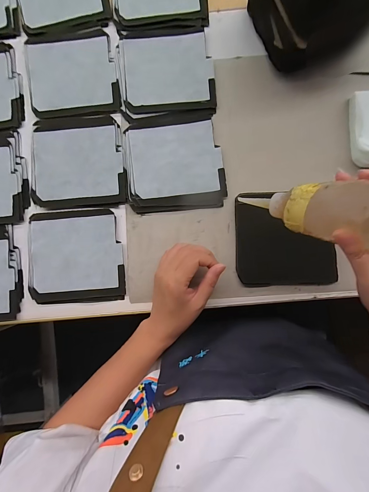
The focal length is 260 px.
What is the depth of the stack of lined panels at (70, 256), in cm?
37.8
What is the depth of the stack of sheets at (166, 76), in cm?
39.3
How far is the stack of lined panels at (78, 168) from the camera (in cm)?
39.1
